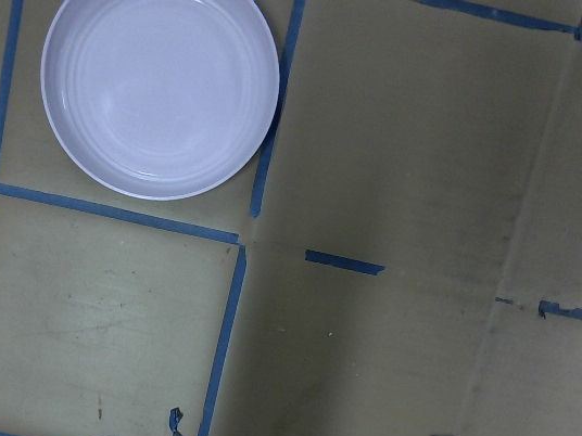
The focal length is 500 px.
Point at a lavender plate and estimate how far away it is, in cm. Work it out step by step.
Position in the image: (160, 95)
Edge pixels: (42, 100), (277, 100)
Apparent size = 277 - 42 = 235 px
Real size ≈ 19.8 cm
Depth = focal length * real size / apparent size = 500 * 19.8 / 235 = 42.1 cm
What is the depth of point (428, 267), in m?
0.465
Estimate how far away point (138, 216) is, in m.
0.461
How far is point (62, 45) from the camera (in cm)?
42.4
